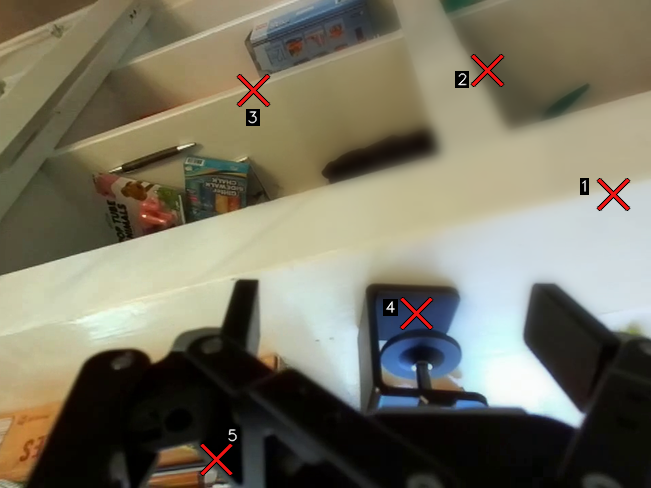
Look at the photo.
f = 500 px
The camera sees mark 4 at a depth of 28.4cm.
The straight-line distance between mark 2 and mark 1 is 40.9cm.
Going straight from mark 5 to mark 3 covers 54.8cm.
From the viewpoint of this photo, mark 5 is 10.9cm away.
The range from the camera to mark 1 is 24.1cm.
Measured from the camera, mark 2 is 60.2cm away.
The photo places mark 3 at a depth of 60.1cm.
